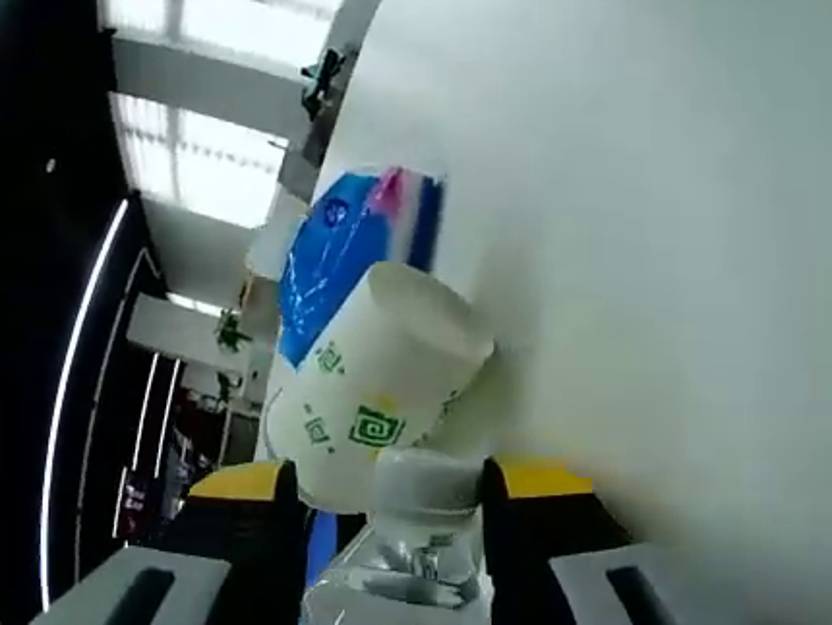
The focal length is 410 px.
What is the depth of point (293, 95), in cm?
302.4
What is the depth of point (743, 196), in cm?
7.2
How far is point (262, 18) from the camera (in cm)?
233.6
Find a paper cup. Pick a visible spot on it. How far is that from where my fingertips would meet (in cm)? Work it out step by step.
Where the fingertips would meet: at (392, 428), depth ≈ 12.4 cm
Paper cup: at (403, 343), depth ≈ 13.8 cm
Forward = object depth - fingertip depth = 13.8 - 12.4 = 1.4 cm
Right of the fingertips ≈ 0.3 cm
Down from the fingertips ≈ -2.5 cm
Straight-line distance = sqrt(forward^2 + right^2 + down^2) = sqrt(1.4^2 + 0.3^2 + (-2.5)^2) = 2.9 cm
